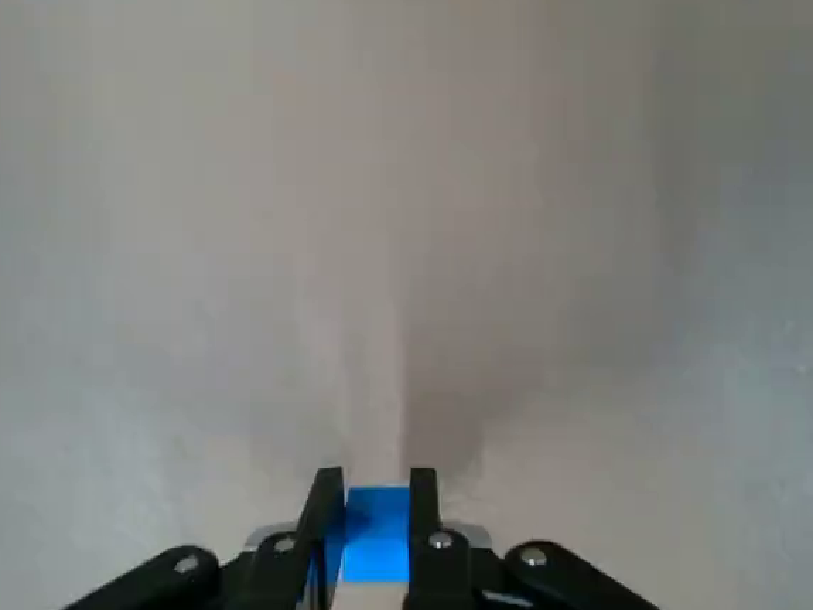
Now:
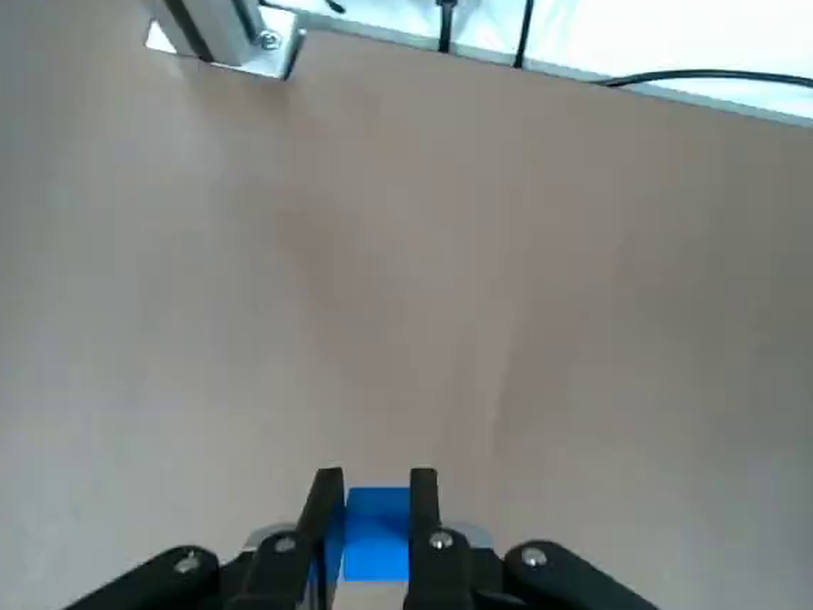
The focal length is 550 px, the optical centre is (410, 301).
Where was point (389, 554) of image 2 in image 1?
moved
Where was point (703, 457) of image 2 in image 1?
out of view
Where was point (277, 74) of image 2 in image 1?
out of view
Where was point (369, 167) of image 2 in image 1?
out of view
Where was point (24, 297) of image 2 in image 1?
out of view
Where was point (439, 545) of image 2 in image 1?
on the gripper
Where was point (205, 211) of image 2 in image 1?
out of view
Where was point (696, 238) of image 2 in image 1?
out of view
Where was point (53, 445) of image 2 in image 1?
out of view
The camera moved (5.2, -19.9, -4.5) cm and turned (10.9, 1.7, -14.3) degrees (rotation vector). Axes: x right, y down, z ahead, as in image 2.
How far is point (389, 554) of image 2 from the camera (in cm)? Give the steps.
Same point in image 1: it moved, so can't triangulate
Estimated depth ≈ 13.7 cm
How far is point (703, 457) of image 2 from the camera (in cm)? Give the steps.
Same point in image 1: out of view, so can't triangulate
Estimated depth ≈ 26.7 cm
